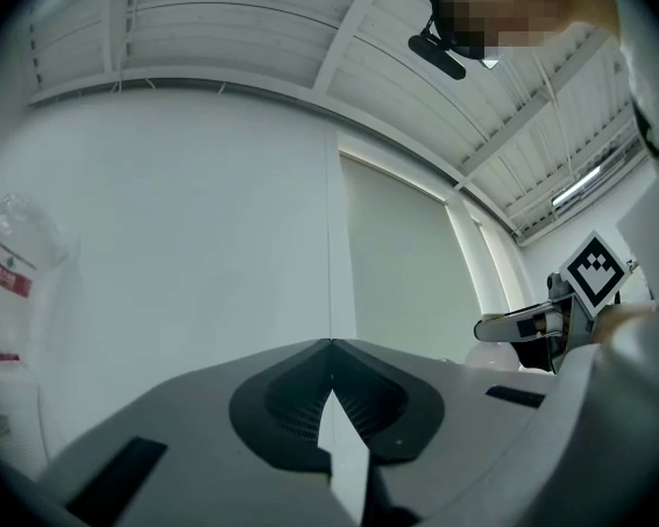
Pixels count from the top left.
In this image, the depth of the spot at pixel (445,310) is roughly 1.121 m.
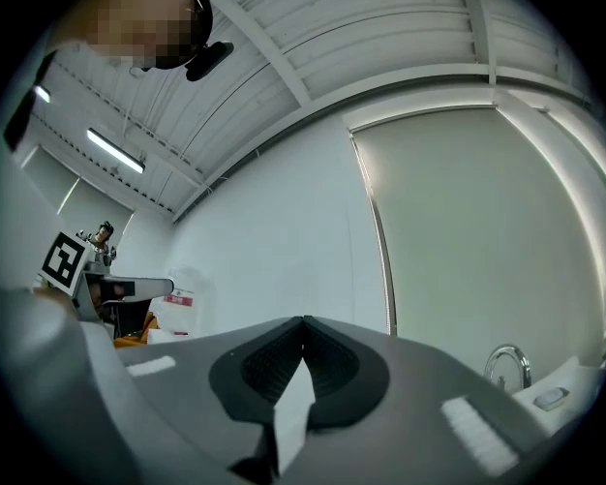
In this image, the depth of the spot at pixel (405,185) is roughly 0.681 m.
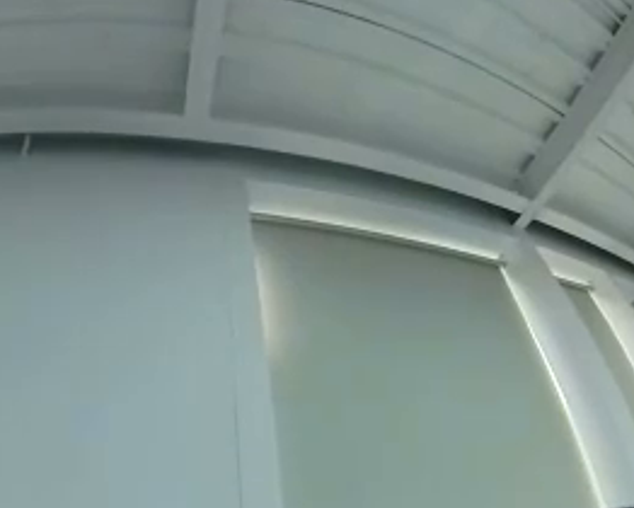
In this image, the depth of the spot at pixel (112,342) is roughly 0.812 m.
